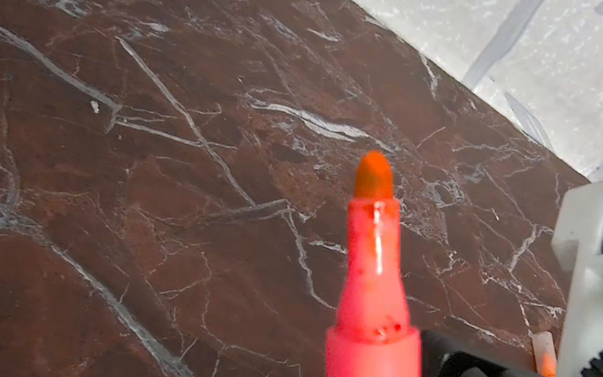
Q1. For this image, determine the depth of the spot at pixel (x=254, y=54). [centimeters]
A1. Its depth is about 40.6 cm.

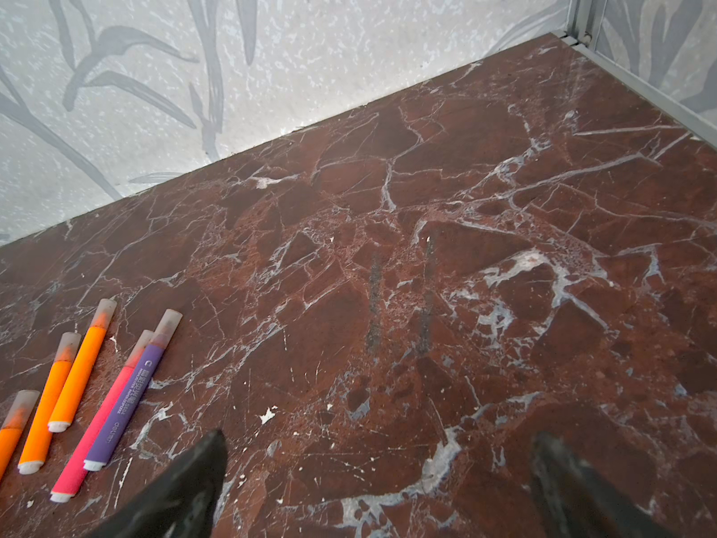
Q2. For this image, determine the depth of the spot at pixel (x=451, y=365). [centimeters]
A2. Its depth is about 21.4 cm.

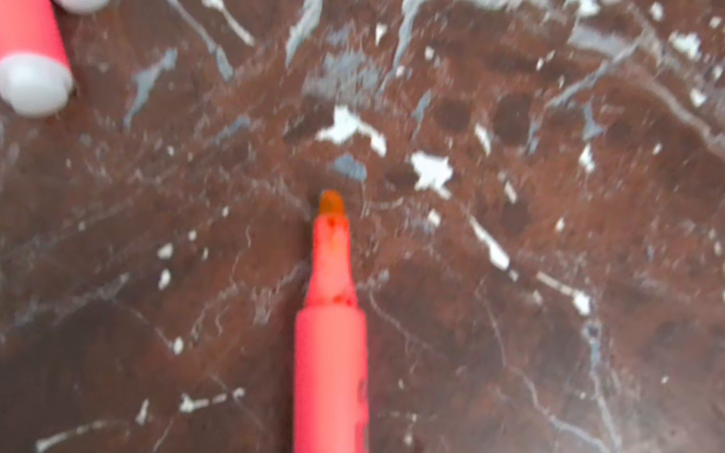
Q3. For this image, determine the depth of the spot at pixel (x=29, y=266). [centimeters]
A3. Its depth is about 11.2 cm.

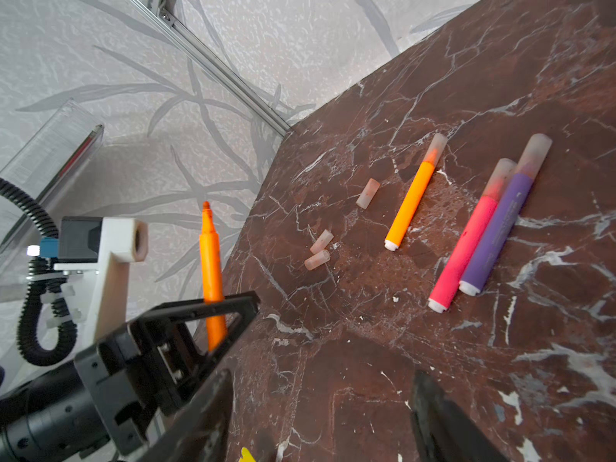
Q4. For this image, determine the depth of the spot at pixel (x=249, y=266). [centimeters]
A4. Its depth is about 53.4 cm.

